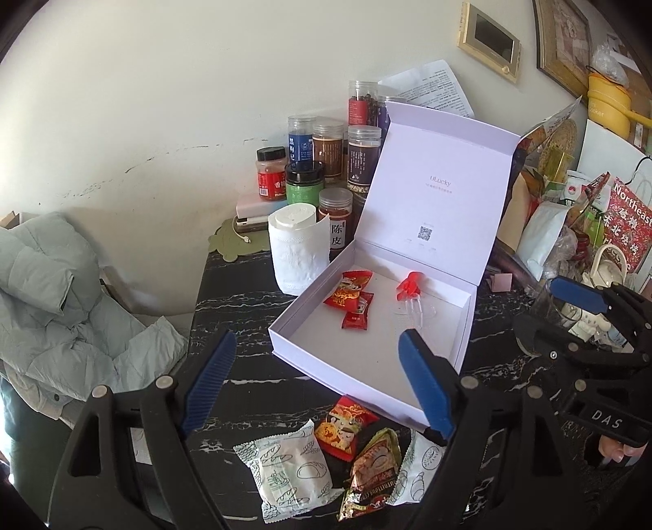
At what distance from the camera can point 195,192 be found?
20.58 inches

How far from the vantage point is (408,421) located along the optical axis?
226 millimetres

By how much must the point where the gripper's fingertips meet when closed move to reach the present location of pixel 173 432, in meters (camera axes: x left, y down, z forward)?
(0.038, 0.011, -0.084)

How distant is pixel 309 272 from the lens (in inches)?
14.61

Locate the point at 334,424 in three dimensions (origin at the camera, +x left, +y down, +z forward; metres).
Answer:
(-0.017, 0.174, 0.226)

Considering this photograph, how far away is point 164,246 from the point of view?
591mm

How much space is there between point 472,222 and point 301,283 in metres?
0.283

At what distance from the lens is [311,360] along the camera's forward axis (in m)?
0.261

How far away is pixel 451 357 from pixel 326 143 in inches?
15.96

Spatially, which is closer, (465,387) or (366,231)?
(465,387)

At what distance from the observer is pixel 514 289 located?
391 mm

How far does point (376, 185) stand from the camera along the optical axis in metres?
0.400

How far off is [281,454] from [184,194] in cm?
55.5

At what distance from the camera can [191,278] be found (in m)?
0.671

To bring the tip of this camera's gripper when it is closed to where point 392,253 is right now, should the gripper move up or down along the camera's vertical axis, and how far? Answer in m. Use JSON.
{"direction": "up", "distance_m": 0.048}

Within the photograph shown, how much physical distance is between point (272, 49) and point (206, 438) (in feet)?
2.119

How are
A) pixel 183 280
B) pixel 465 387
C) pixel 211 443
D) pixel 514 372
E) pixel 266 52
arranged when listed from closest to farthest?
1. pixel 465 387
2. pixel 211 443
3. pixel 514 372
4. pixel 266 52
5. pixel 183 280

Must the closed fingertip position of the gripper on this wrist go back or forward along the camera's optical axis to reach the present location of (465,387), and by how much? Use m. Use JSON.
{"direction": "back", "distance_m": 0.065}

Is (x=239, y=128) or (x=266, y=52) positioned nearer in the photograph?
(x=266, y=52)

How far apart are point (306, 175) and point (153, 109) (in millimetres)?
384

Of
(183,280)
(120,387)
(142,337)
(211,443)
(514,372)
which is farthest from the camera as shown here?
(183,280)

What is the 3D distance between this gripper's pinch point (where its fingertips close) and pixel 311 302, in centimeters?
22.9

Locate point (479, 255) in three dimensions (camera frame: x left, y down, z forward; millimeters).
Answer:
(-245, -10, 325)

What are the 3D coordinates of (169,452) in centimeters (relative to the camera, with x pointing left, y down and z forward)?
(3.7, 4.7, 3.9)

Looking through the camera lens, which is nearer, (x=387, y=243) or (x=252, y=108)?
(x=387, y=243)

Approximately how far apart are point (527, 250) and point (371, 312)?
34.7cm

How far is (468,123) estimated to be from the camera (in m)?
0.283
